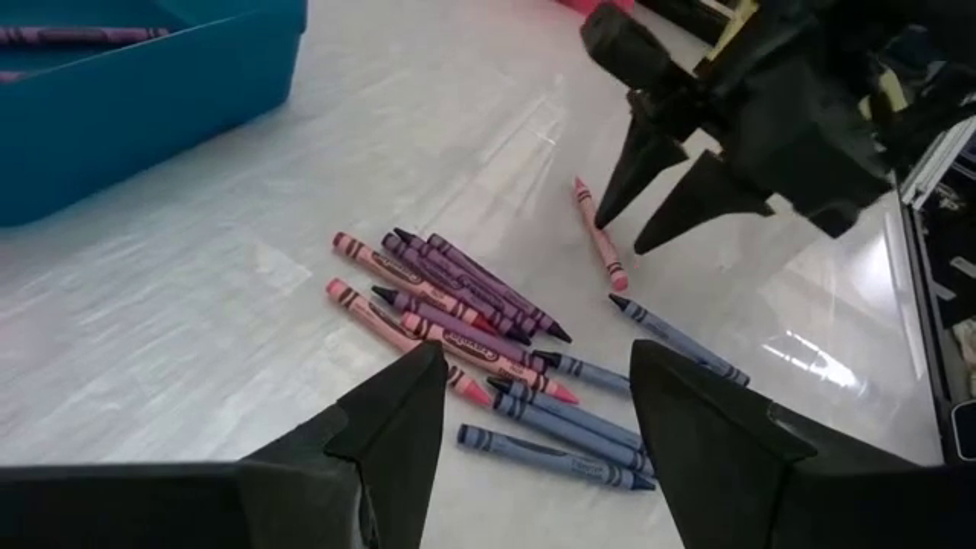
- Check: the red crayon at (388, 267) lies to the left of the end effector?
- Yes
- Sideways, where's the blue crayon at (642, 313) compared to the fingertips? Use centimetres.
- 7.5 centimetres to the right
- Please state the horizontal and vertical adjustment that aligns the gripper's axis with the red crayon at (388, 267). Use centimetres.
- 6.1 centimetres to the left, 2.1 centimetres down
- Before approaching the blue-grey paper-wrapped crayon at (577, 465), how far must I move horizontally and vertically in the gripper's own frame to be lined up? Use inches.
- 1.0 inches to the right, 3.6 inches down
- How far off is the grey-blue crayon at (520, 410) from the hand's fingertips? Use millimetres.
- Approximately 113 millimetres
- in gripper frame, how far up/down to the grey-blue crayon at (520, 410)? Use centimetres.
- 7.2 centimetres down
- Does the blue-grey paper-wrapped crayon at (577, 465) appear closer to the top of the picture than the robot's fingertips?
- No
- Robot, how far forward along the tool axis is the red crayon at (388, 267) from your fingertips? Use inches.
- Approximately 5.2 inches
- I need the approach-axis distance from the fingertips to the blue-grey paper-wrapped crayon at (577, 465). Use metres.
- Approximately 0.074 metres
